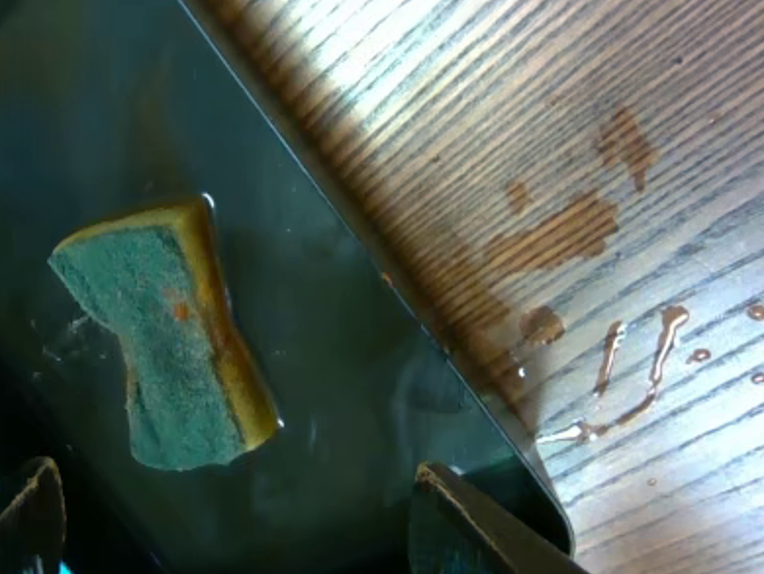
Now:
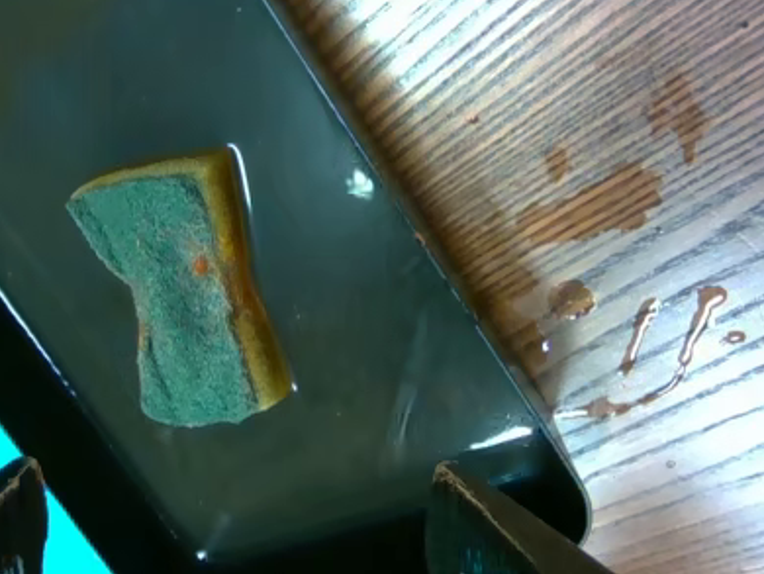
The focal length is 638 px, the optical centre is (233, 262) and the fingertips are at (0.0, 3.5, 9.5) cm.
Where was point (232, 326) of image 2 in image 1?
[215, 368]
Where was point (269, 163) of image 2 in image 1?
[241, 211]
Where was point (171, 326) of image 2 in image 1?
[156, 372]
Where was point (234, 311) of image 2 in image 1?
[216, 354]
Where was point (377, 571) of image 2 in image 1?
out of view
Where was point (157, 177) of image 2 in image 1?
[134, 229]
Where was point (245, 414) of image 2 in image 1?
[233, 455]
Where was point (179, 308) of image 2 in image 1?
[162, 354]
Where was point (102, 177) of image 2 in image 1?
[82, 231]
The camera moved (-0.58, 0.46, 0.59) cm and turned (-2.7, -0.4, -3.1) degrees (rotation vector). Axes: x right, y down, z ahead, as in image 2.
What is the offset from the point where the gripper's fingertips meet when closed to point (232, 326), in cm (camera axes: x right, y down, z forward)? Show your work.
Same point in image 1: (215, 368)
Lens distortion: small
Without the rotation = (215, 368) rotated by (2.7, 0.4, 3.1) degrees = (215, 336)
Disparity in x = 215 - 232 = -17 px
Pixels from centre = 215 - 233 = -18 px
Depth = (focal length · move right - pixels from centre · move ahead) / disparity = (638 · (-0.58) - (-18) · 0.59) / (-17) = (-370.04 - (-10.62)) / (-17) = -359.42 / (-17) = 21.1 cm
Right of the camera = (x - centre x) · depth / focal length = (232 - 233) · 21.1 / 638 = 0.0 cm
Down from the camera = (y - centre y) · depth / focal length = (326 - 262) · 21.1 / 638 = 2.1 cm
Offset = (right, down, depth) - fingertips = (0.0, 2.1, 21.1) - (0.0, 3.5, 9.5) = (0.0, -1.4, 11.6) cm
Between the fingers? no
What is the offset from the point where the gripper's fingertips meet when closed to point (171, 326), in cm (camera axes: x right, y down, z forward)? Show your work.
Same point in image 1: (156, 372)
Lens distortion: small
Without the rotation = (156, 372) rotated by (2.7, 0.4, 3.1) degrees = (156, 337)
Disparity in x = 156 - 171 = -15 px
Pixels from centre = 156 - 233 = -77 px
Depth = (focal length · move right - pixels from centre · move ahead) / disparity = (638 · (-0.58) - (-77) · 0.59) / (-15) = (-370.04 - (-45.43)) / (-15) = -324.61 / (-15) = 21.6 cm
Right of the camera = (x - centre x) · depth / focal length = (171 - 233) · 21.6 / 638 = -2.1 cm
Down from the camera = (y - centre y) · depth / focal length = (326 - 262) · 21.6 / 638 = 2.2 cm
Offset = (right, down, depth) - fingertips = (-2.1, 2.2, 21.6) - (0.0, 3.5, 9.5) = (-2.1, -1.3, 12.1) cm
Between the fingers? no
